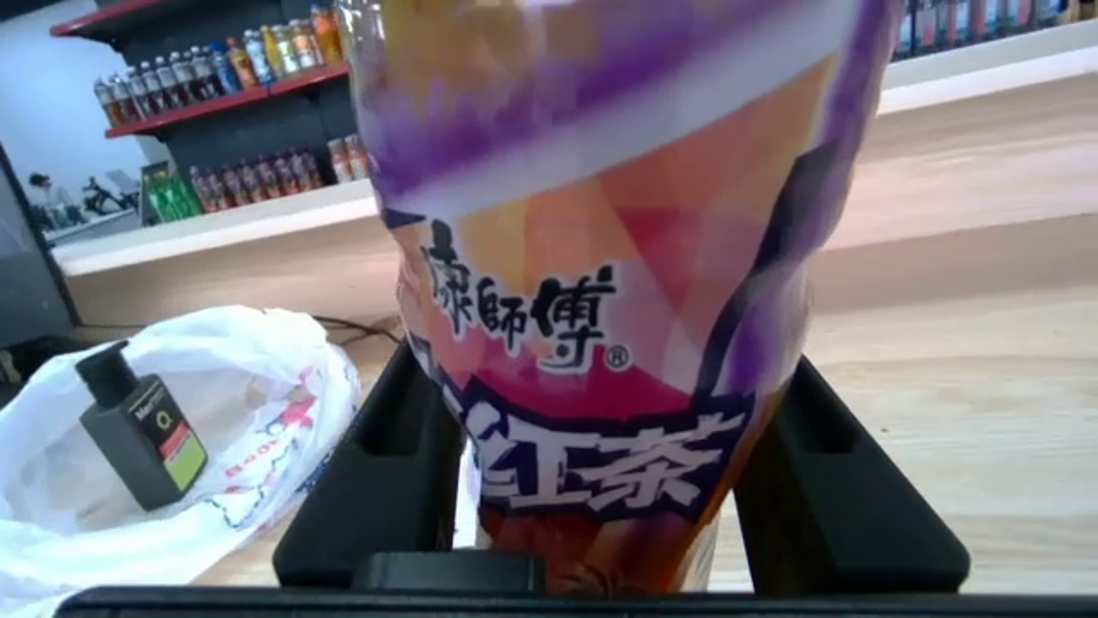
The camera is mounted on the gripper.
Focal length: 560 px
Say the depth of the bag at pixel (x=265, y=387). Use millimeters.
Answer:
Roughly 594 millimeters.
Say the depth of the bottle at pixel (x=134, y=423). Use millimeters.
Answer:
Roughly 453 millimeters.
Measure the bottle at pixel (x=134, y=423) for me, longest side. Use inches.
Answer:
Estimated 5.4 inches.
